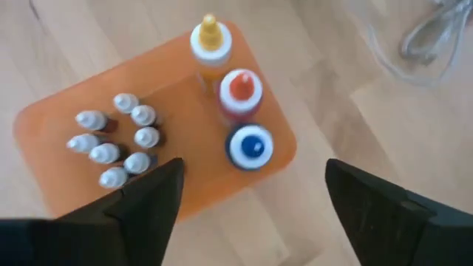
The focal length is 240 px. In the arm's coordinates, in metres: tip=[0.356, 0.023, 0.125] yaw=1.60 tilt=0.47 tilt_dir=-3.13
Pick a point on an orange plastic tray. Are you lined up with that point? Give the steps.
Orange plastic tray: at (66, 107)
Where the gripper would land: (252, 170)
Gap right in the picture ≈ -0.181 m
Gap up in the picture ≈ 0.059 m
Picture right, in the arm's axes = (cos(yaw), sin(yaw)) = (cos(1.60), sin(1.60)) = (-0.029, 1.000)
Picture up, in the arm's axes = (-sin(yaw), cos(yaw)) = (-1.000, -0.029)
Move = gap right × picture right + gap up × picture up = -0.181 × (-0.029, 1.000) + 0.059 × (-1.000, -0.029) = (-0.054, -0.183) m
New position = tip + move = (0.356, 0.023) + (-0.054, -0.183) = (0.302, -0.160) m
Length of the move = √((-0.054)² + (-0.183)²) = 0.191 m
Lined up (within 0.02 m)? 0.191 ≥ 0.02, so no
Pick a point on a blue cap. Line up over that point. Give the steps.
Blue cap: at (252, 146)
Where the gripper would land: (252, 170)
Gap right in the picture ≈ -0.001 m
Gap up in the picture ≈ 0.014 m
Picture right, in the arm's axes = (cos(yaw), sin(yaw)) = (cos(1.60), sin(1.60)) = (-0.029, 1.000)
Picture up, in the arm's axes = (-sin(yaw), cos(yaw)) = (-1.000, -0.029)
Move = gap right × picture right + gap up × picture up = -0.001 × (-0.029, 1.000) + 0.014 × (-1.000, -0.029) = (-0.014, -0.001) m
New position = tip + move = (0.356, 0.023) + (-0.014, -0.001) = (0.342, 0.022) m
Length of the move = √((-0.014)² + (-0.001)²) = 0.014 m
Lined up already (within 0.02 m)? 0.014 < 0.02, so yes
